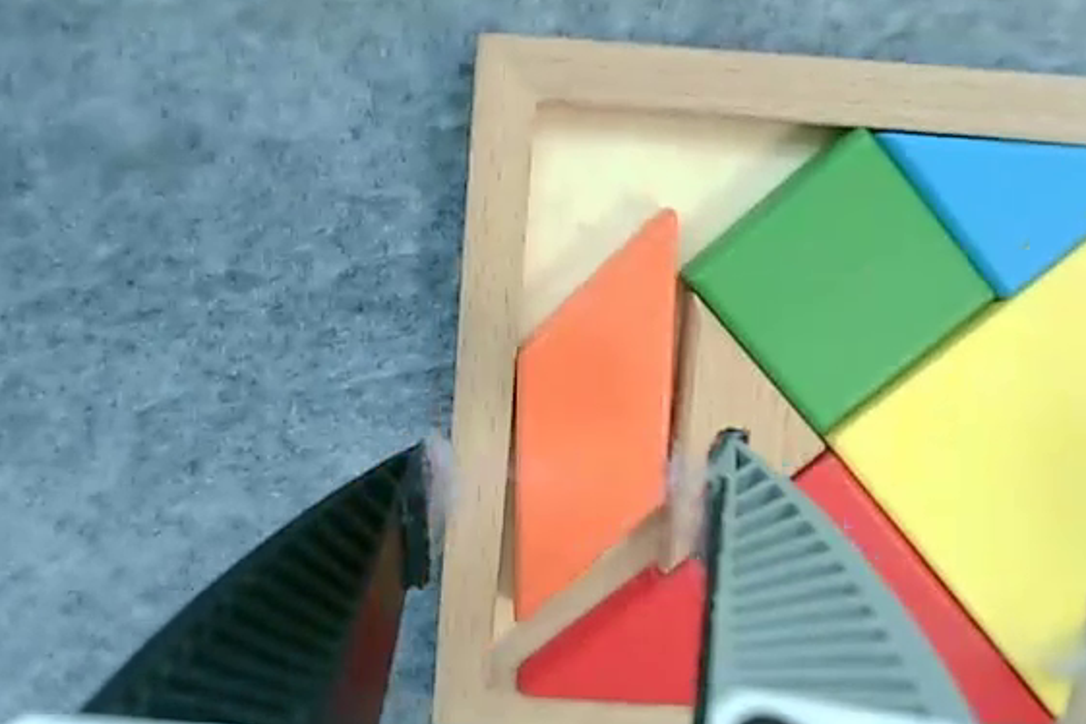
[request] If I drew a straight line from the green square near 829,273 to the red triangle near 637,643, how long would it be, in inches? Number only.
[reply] 2.8
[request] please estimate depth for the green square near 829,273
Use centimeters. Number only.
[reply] 13.9
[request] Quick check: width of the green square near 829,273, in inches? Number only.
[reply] 1.4
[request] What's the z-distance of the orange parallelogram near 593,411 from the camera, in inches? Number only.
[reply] 5.7
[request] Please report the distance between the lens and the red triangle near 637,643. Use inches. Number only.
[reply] 6.0
